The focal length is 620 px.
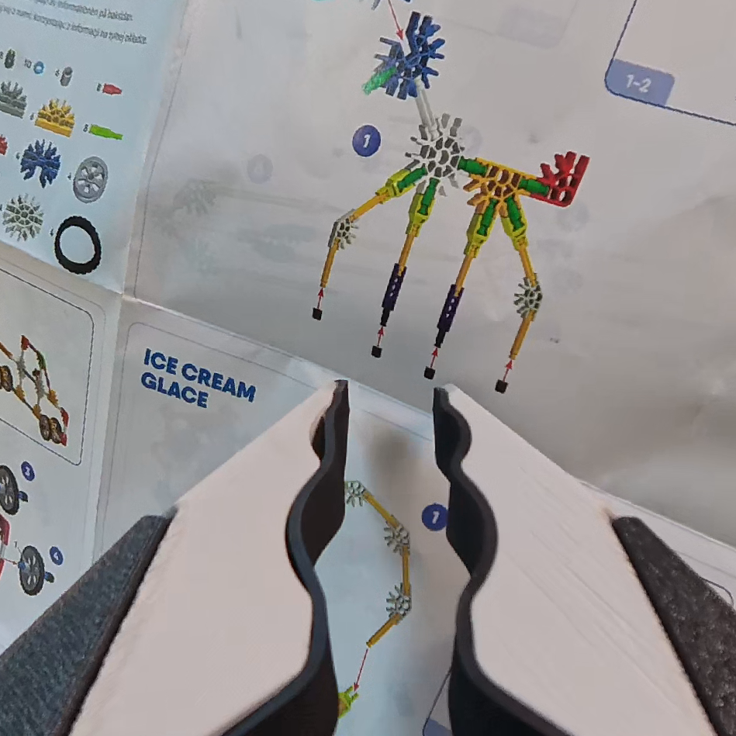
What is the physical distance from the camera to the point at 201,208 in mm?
177

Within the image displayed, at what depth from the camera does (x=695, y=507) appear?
0.439 ft

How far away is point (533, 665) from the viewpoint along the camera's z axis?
2.65 inches

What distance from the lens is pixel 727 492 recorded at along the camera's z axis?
0.13 meters

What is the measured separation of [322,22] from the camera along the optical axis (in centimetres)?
16.4

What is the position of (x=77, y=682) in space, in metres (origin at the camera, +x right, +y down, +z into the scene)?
(-0.033, 0.036, 0.067)

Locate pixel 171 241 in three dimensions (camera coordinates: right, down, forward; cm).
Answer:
(-5.3, -3.2, 18.1)

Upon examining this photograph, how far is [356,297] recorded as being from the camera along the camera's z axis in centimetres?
16.1

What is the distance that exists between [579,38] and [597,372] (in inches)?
2.78

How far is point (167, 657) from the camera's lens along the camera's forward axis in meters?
0.07

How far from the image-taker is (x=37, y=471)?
0.22m

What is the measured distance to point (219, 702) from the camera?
0.06 m

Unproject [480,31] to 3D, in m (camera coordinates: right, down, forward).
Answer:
(0.025, -0.072, 0.150)
